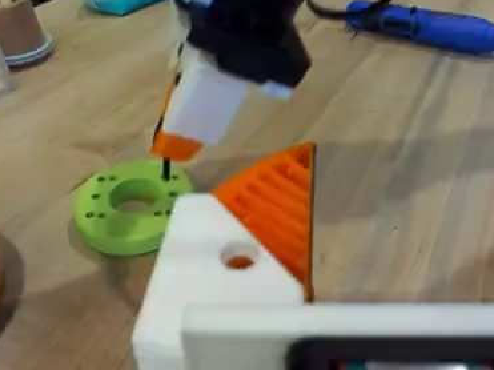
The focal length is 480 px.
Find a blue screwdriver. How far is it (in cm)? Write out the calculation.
Pixel: (461, 32)
Edges: (432, 44), (437, 11)
Size in the image = √((437 - 432)² + (44 - 11)²) = 33 px
Physical size ≈ 4.2 cm
Distance from the camera = focal length · physical size / size in the image = 480 · 4.2 / 33 = 61.1 cm
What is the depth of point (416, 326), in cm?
10.6
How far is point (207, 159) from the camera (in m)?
0.44
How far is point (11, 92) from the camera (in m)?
0.50
